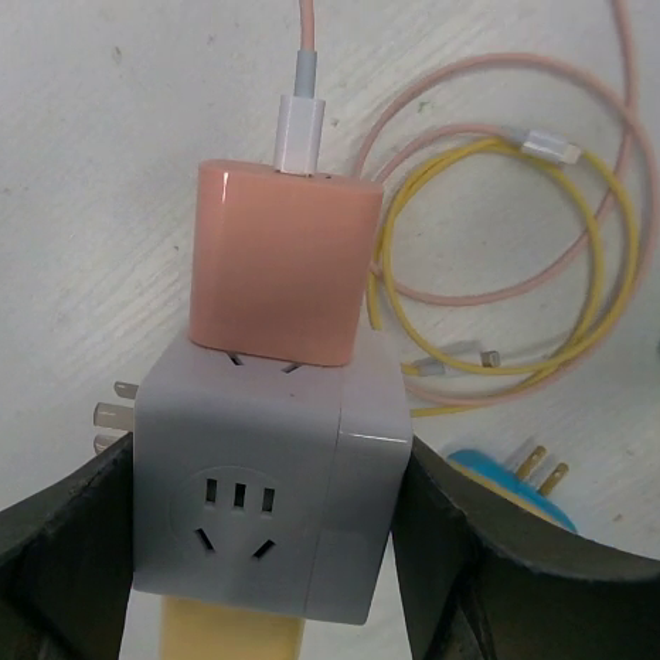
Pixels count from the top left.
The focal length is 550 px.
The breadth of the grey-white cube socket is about 0.058 m.
